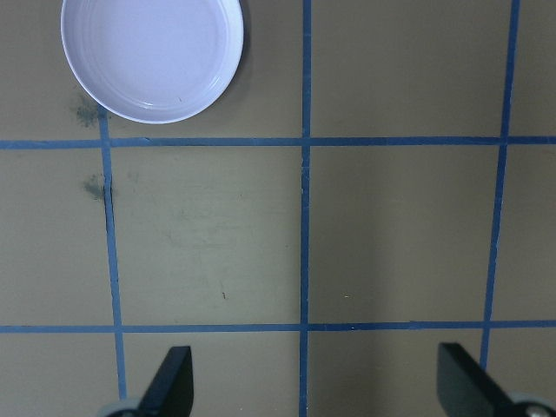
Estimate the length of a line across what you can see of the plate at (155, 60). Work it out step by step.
Actual size ≈ 18.7 cm
Opposite edges: (68, 61), (238, 61)
Size in pixels = 238 − 68 = 170 px
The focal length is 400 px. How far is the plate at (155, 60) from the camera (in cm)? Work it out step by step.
Depth = focal length × actual size / size in pixels = 400 × 18.7 / 170 = 44.0 cm
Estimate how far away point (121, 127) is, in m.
0.48
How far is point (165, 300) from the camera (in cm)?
51.8
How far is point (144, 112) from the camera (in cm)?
46.2
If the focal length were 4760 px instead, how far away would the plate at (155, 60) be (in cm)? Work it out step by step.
Depth = focal length × actual size / size in pixels = 4760 × 18.7 / 170 = 523.6 cm
